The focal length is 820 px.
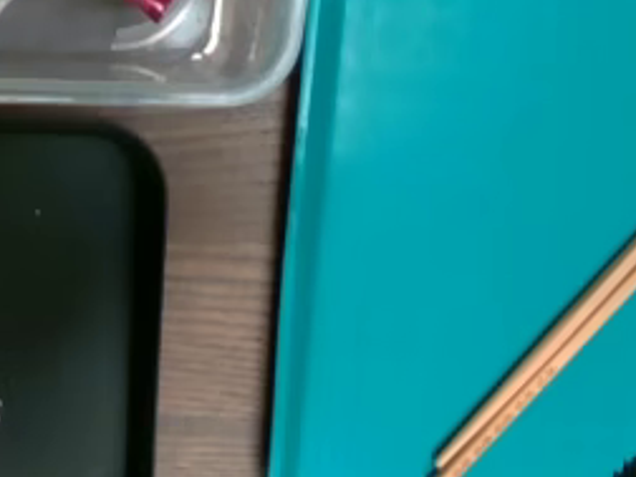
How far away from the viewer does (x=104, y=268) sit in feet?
1.028

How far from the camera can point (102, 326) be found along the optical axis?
31.8 centimetres

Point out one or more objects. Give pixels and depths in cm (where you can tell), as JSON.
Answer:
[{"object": "clear tub", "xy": [258, 41]}, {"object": "black tray", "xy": [119, 347], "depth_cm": 32.2}]

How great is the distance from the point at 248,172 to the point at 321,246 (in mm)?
42

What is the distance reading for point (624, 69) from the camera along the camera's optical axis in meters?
0.341

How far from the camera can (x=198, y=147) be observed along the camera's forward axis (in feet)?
1.023

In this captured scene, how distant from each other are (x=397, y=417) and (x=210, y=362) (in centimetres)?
8.3

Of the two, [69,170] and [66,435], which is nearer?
[69,170]

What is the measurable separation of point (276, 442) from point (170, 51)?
16.0 cm

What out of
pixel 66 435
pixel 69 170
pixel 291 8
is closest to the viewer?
pixel 291 8

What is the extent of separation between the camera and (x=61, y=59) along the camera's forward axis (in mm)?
289

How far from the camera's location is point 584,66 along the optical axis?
0.338 metres

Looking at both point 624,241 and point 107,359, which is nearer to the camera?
point 107,359

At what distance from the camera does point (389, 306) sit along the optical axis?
34.2 centimetres

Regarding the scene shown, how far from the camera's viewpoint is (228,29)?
30.1cm

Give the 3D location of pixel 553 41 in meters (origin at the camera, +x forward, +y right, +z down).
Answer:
(0.332, 0.092, -0.078)

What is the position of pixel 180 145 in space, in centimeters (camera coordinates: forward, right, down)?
(31.0, -5.3, -3.6)

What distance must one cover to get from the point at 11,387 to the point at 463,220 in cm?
19.2
